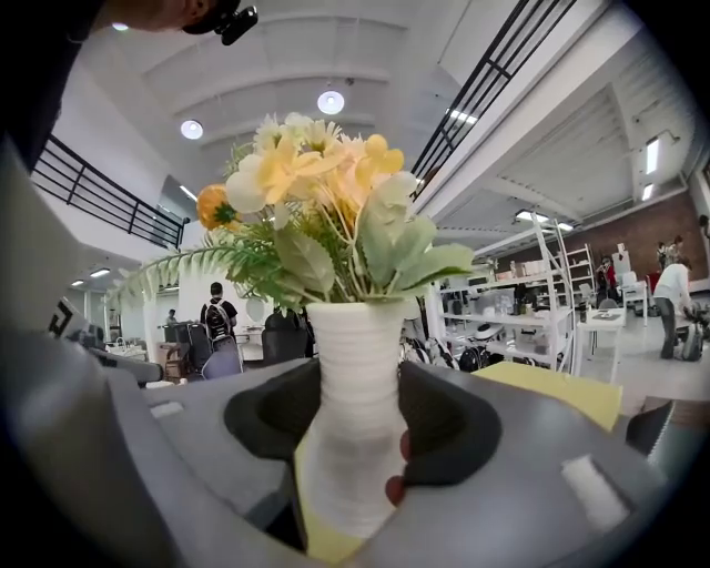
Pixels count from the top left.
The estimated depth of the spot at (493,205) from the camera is 2.8 m.
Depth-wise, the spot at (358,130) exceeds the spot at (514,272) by 2.9 m.
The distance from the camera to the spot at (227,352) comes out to 1.3 m.
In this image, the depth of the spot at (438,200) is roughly 2.3 m.
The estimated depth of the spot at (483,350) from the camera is 1.7 m.
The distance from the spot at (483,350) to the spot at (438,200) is 2.2 m.
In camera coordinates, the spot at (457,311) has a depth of 2.4 m.
